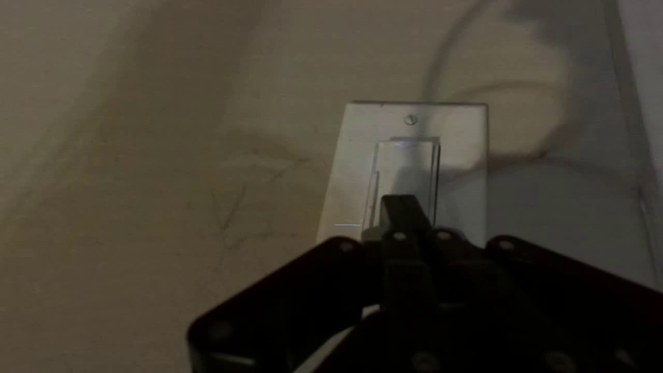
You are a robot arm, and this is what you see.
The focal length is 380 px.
> What's the depth to the small slotted metal screw at pixel [410, 119]? Report lengths in cm. Reply in plain English.
22.3 centimetres, roughly.
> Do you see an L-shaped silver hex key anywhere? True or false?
false
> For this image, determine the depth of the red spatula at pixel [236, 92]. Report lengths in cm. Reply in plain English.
I don't see the red spatula anywhere in the frame.
